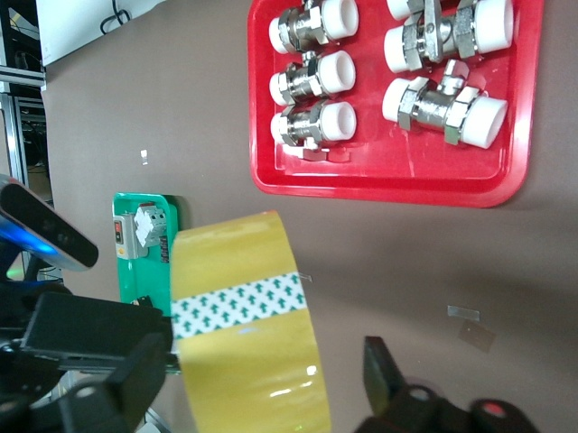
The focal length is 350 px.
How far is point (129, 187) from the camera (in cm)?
79.8
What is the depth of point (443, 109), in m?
0.30
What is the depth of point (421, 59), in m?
0.31
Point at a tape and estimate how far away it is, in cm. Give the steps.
Position in the image: (244, 362)
Edges: (177, 349), (310, 319)
Size in pixels = sqrt((310 - 177)^2 + (349 - 319)^2) = 136 px
Physical size: about 5.8 cm
Distance = focal length * physical size / size in pixels = 350 * 5.8 / 136 = 14.9 cm
